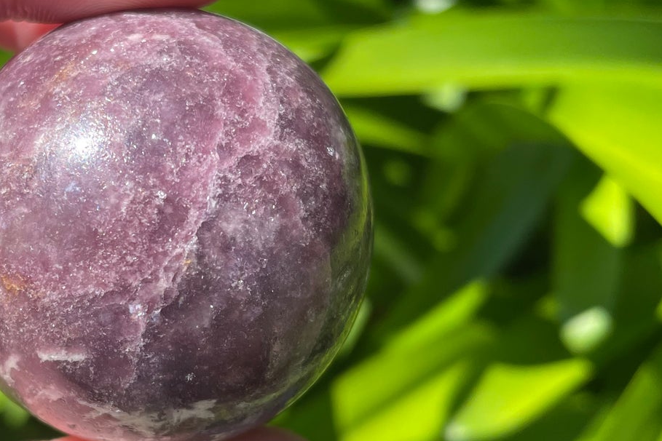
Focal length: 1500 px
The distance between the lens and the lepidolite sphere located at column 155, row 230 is 17.3 centimetres.
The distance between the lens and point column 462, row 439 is 23.2 centimetres.
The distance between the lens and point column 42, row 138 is 17.7 centimetres.
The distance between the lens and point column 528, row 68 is 20.4 centimetres.
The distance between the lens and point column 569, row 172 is 24.5 centimetres.
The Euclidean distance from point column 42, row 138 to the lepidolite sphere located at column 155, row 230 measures 1.8 centimetres.
